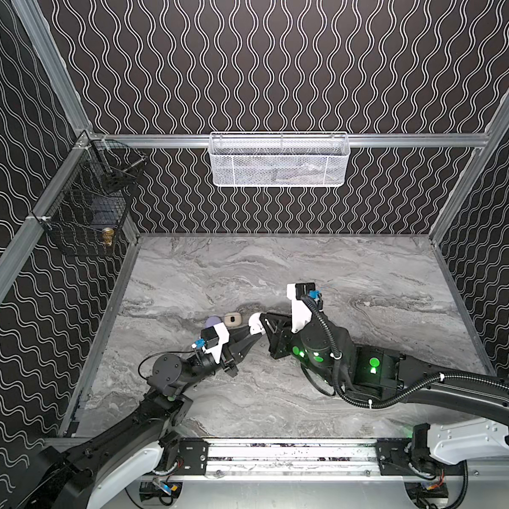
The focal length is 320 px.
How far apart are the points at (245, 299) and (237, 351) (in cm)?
40.6
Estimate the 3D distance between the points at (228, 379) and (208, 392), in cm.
6.5
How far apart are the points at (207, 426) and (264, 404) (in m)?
0.155
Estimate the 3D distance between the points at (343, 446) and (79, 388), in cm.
75.5
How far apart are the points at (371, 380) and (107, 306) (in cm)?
92.9
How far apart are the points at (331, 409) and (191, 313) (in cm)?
50.8
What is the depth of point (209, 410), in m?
0.832
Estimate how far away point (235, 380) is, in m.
0.882
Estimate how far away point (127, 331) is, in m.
0.979
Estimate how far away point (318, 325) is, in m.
0.497
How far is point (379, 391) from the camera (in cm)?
48.7
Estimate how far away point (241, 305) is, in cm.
103.4
